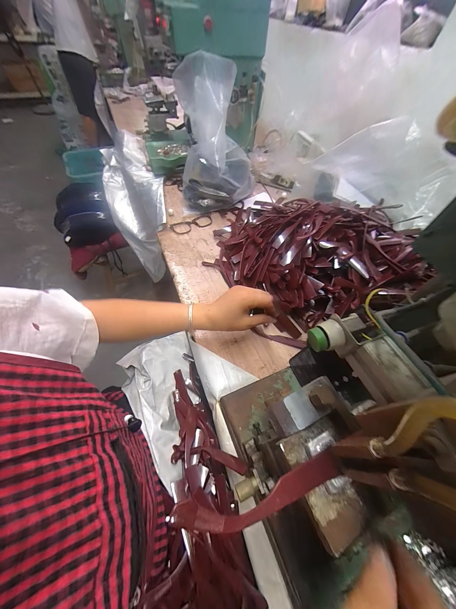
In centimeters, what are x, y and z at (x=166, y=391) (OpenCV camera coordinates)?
(-14.5, 20.4, 49.2)

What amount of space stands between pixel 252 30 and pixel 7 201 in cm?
251.7

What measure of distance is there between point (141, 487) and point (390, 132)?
964 mm

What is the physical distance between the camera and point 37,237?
1982 mm

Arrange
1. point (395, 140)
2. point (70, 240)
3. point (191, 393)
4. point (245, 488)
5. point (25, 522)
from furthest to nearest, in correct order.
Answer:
point (70, 240) > point (395, 140) > point (191, 393) > point (245, 488) > point (25, 522)

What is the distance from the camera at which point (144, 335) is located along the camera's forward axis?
396 mm

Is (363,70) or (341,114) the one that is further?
(341,114)

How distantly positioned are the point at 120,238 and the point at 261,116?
914 millimetres

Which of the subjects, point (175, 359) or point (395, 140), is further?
point (395, 140)

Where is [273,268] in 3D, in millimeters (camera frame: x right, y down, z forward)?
(114, -89, 518)

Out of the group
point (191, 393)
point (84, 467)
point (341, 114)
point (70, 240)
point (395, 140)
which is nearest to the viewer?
point (84, 467)

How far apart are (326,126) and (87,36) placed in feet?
5.850

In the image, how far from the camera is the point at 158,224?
0.681 m

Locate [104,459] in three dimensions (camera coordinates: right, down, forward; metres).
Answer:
(-0.125, 0.158, 0.213)

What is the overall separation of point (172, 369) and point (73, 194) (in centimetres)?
118.1

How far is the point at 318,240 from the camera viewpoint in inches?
20.36

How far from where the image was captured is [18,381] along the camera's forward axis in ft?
0.624

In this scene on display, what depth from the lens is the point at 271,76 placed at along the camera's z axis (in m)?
0.854

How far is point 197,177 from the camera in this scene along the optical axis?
68.1 centimetres

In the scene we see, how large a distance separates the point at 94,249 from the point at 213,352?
977 mm

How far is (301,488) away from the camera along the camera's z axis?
17.0cm

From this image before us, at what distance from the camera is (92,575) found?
16.4 cm

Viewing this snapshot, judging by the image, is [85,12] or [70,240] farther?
[85,12]
